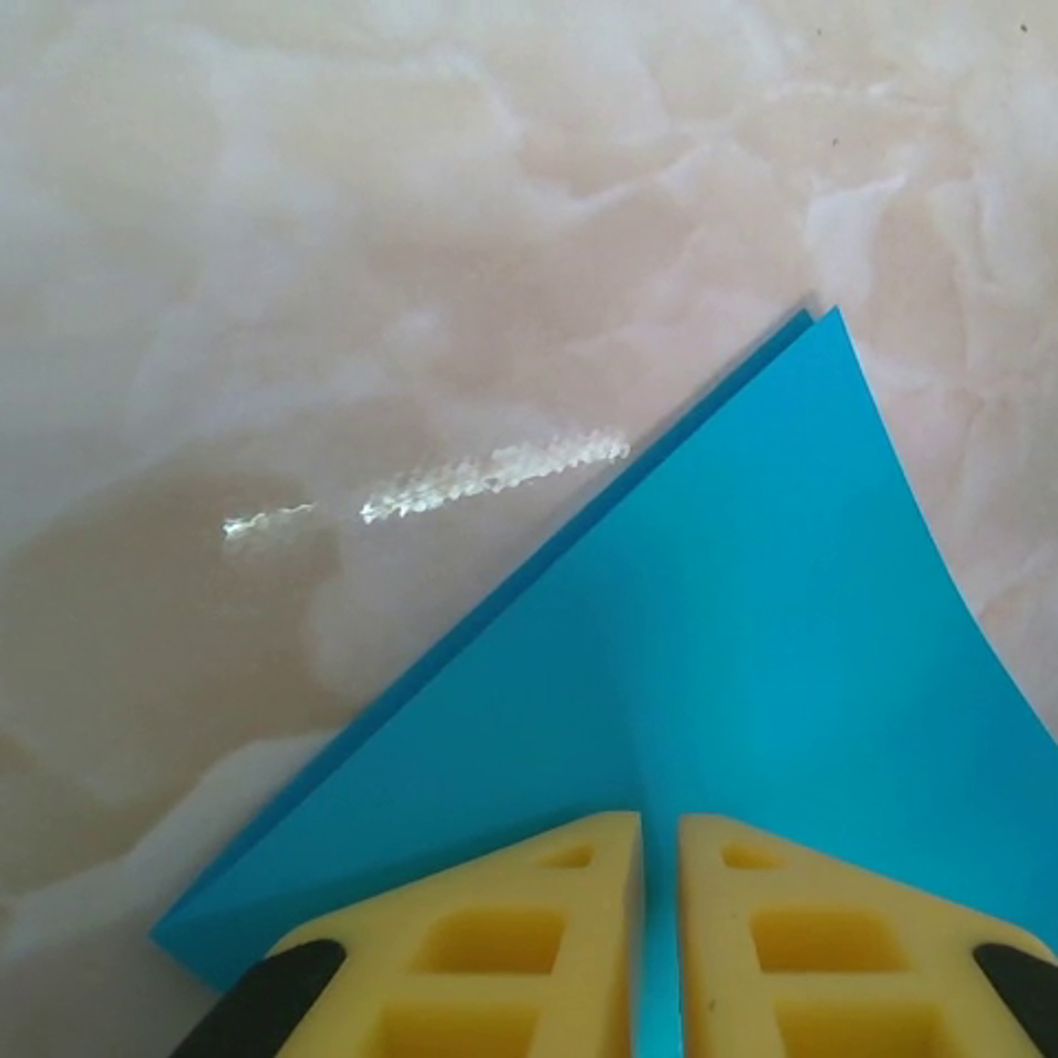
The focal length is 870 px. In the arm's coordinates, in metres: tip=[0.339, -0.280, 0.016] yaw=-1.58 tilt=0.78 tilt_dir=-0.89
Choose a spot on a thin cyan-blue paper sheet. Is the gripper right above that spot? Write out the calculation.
Thin cyan-blue paper sheet: at (746, 640)
Spot straight below the gripper: (645, 846)
Error right in the picture ≈ 0.013 m
Error up in the picture ≈ 0.022 m
Picture right, in the arm's axes = (cos(yaw), sin(yaw)) = (cos(-1.58), sin(-1.58)) = (-0.009, -1.000)
Picture up, in the arm's axes = (-sin(yaw), cos(yaw)) = (1.000, -0.009)
Move = error right · picture right + error up · picture up = 0.013 · (-0.009, -1.000) + 0.022 · (1.000, -0.009) = (0.022, -0.013) m
New position = tip + move = (0.339, -0.280) + (0.022, -0.013) = (0.361, -0.293) m
Length of the move = √(0.022² + (-0.013)²) = 0.026 m
Lined up (within 0.02 m)? 0.026 ≥ 0.02, so no
